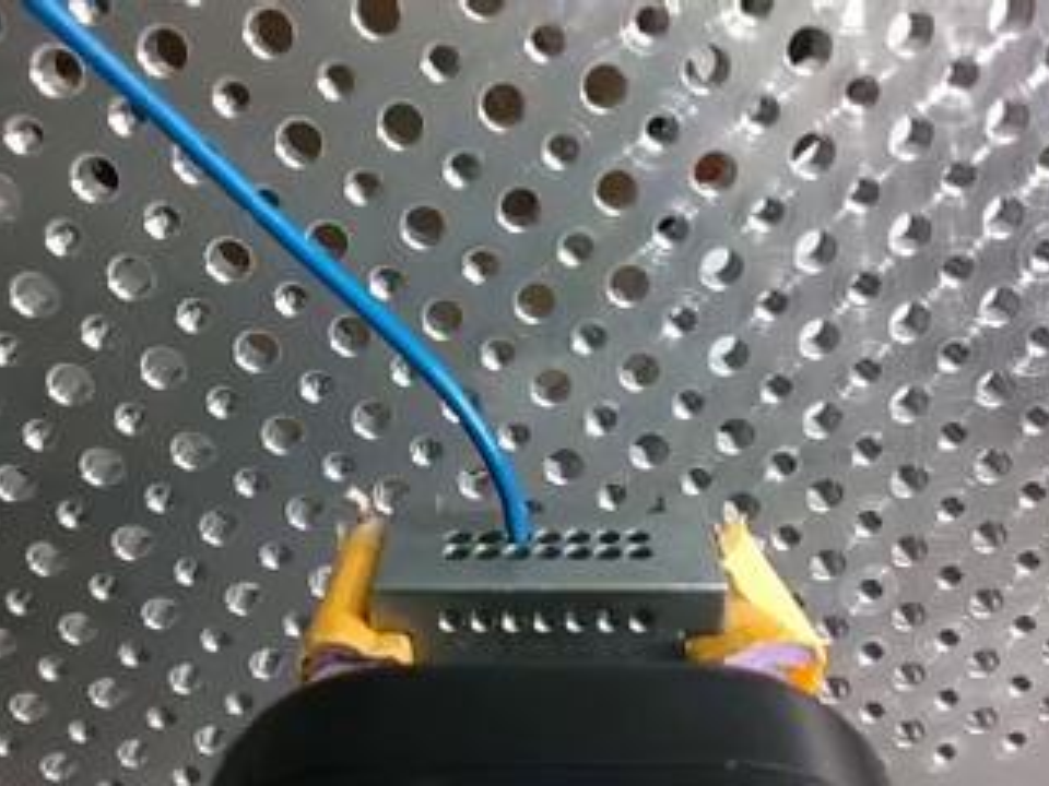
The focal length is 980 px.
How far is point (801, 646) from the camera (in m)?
0.12
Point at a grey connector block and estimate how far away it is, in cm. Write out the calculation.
Pixel: (598, 594)
Edges: (375, 587), (726, 587)
Size in the image = 726 − 375 = 351 px
Real size ≈ 4.3 cm
Distance from the camera = focal length × real size ÷ size in the image = 980 × 4.3 ÷ 351 = 12.0 cm
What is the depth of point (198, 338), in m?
0.21
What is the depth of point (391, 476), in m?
0.23
